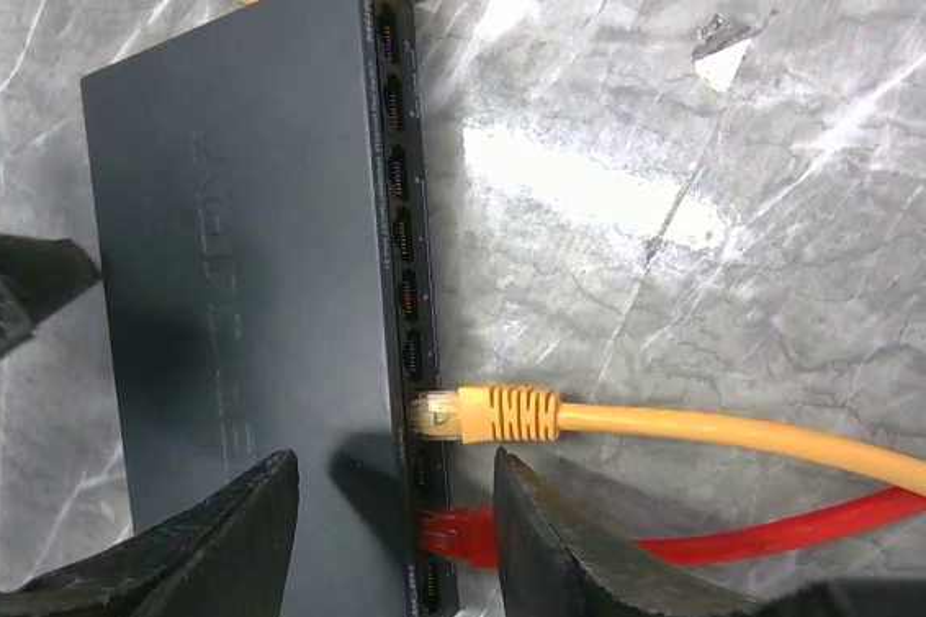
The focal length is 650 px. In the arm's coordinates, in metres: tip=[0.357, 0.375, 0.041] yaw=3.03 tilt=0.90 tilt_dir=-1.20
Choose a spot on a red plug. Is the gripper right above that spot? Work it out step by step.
Red plug: pixel (455, 532)
Where the gripper would land: (392, 469)
Error right in the image ≈ 0.013 m
Error up in the image ≈ -0.016 m
Image right, in the arm's axes = (cos(yaw), sin(yaw)) = (cos(3.03), sin(3.03)) = (-0.994, 0.111)
Image up, in the arm's axes = (-sin(yaw), cos(yaw)) = (-0.111, -0.994)
Move = error right × image right + error up × image up = 0.013 × (-0.994, 0.111) + (-0.016) × (-0.111, -0.994) = (-0.011, 0.017) m
Target = tip + move = (0.357, 0.375) + (-0.011, 0.017) = (0.346, 0.392) m
Distance to move = √((-0.011)² + 0.017²) = 0.02025 m
Lined up (within 0.02 m)? 0.02025 ≥ 0.02, so no
